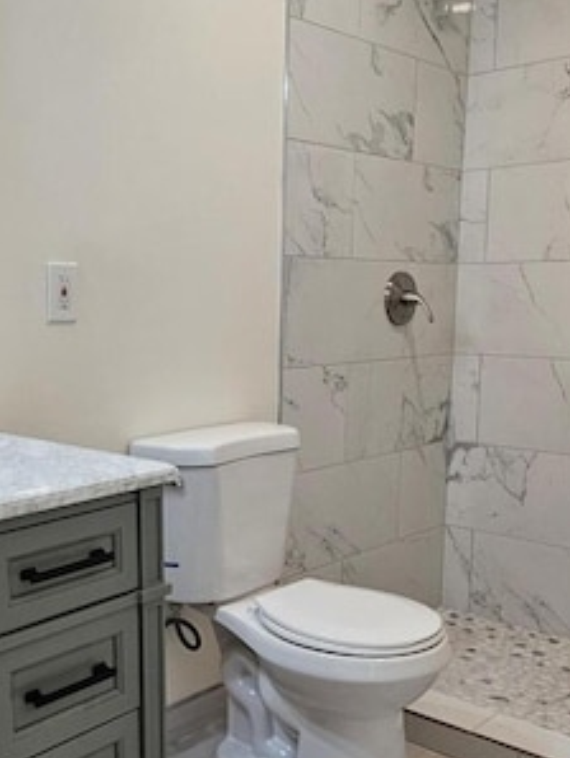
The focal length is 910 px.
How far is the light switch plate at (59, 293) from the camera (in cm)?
189.5
